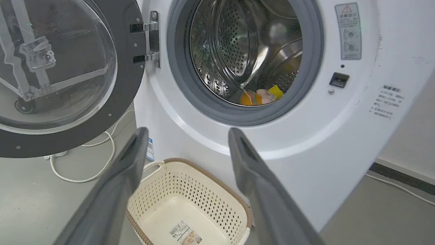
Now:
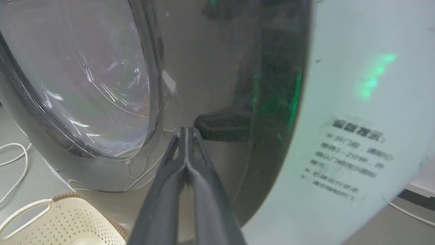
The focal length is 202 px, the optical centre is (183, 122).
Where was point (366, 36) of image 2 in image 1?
[393, 60]
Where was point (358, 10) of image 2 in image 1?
[391, 53]
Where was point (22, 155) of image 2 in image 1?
[108, 139]
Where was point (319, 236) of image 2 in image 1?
[374, 143]
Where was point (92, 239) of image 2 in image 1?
[180, 198]
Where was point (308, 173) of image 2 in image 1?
[371, 110]
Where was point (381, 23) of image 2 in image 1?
[398, 57]
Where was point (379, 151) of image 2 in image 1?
[398, 97]
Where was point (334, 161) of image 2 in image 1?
[382, 103]
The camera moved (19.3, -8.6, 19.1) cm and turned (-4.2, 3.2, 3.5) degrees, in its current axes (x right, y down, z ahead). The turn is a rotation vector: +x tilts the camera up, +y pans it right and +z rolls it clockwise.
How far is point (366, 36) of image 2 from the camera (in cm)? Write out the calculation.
Match in image 1: (393, 60)
Lens distortion: too large to triangulate
Estimated depth ≈ 7.3 cm
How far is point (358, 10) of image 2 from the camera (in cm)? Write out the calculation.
Match in image 1: (391, 53)
Lens distortion: too large to triangulate
Estimated depth ≈ 7.1 cm
